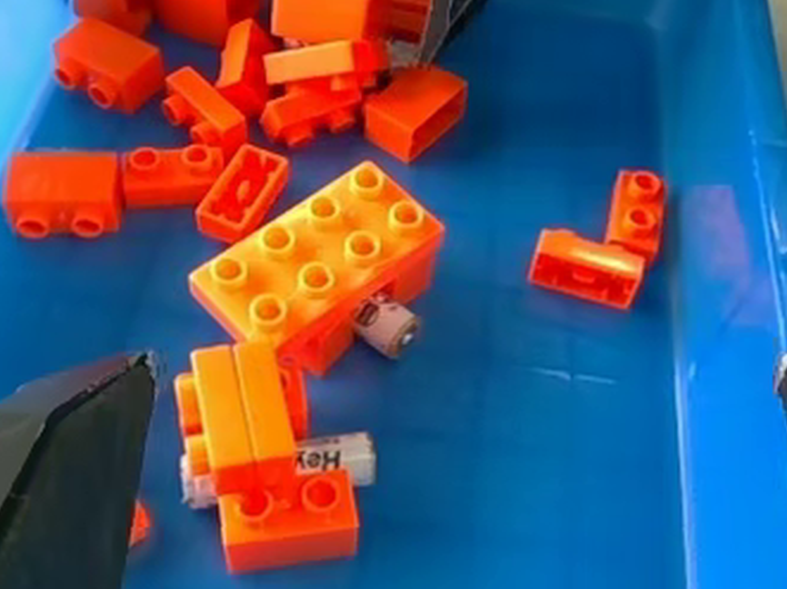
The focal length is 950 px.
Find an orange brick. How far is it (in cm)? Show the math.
Pixel: (305, 521)
Endpoints: (223, 531), (355, 511)
Apparent size = sqrt((355 - 223)^2 + (531 - 511)^2) = 134 px
Actual size ≈ 2.9 cm
Depth = focal length * actual size / apparent size = 950 * 2.9 / 134 = 20.6 cm
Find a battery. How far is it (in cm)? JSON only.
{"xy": [383, 324], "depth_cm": 24.6}
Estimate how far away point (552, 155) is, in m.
0.299
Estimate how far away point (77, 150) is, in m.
0.267
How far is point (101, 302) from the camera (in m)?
0.259
